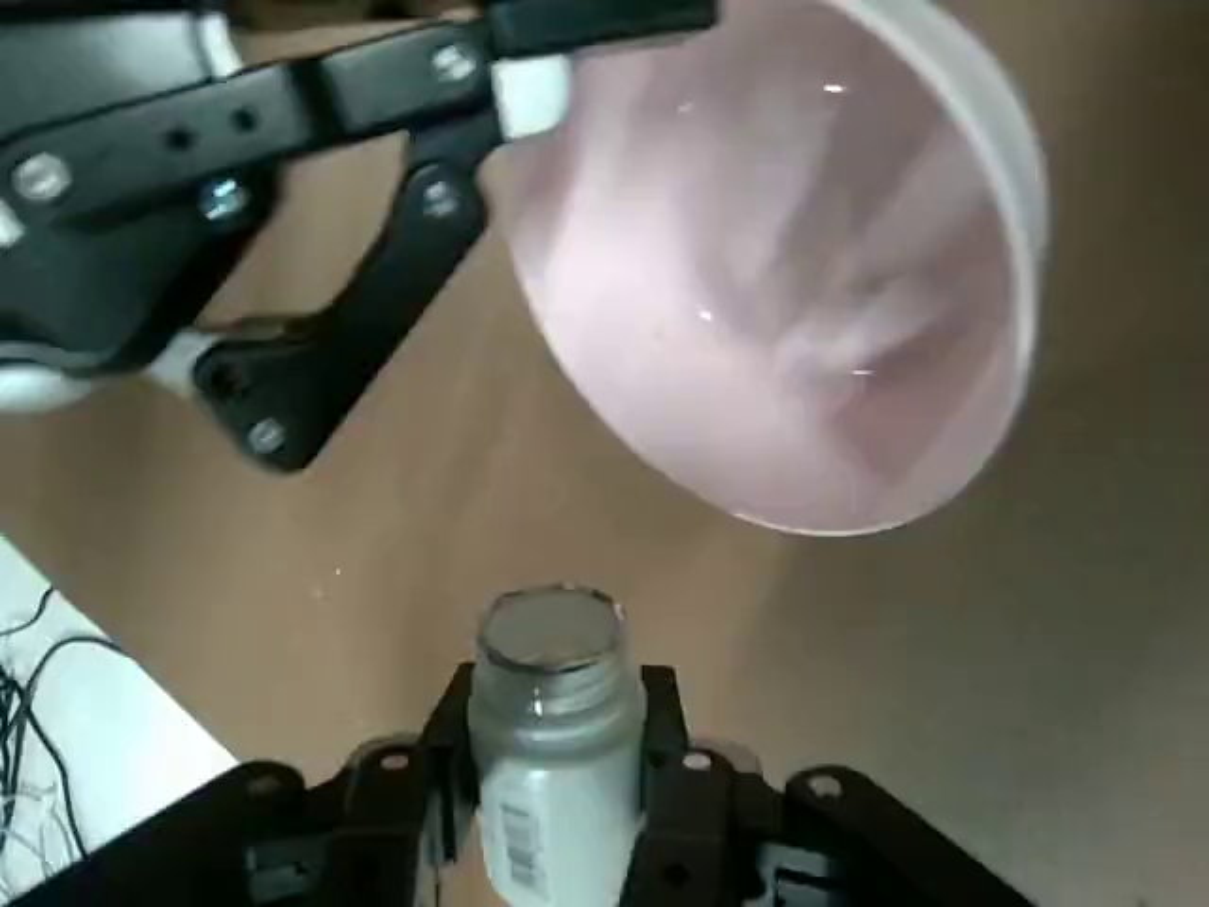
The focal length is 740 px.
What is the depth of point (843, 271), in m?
0.218
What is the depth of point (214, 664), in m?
0.538
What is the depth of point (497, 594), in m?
0.400
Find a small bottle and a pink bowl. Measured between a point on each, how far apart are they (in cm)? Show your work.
Small bottle: pixel (556, 713), depth ≈ 11.9 cm
Pink bowl: pixel (775, 227), depth ≈ 22.0 cm
Offset in the image plane ≈ 12.6 cm
Depth offset = 22.0 - 11.9 = 10.1 cm
Straight-line distance = sqrt(offset in the image plane^2 + depth offset^2) = sqrt(12.6^2 + 10.1^2) = 16.1 cm
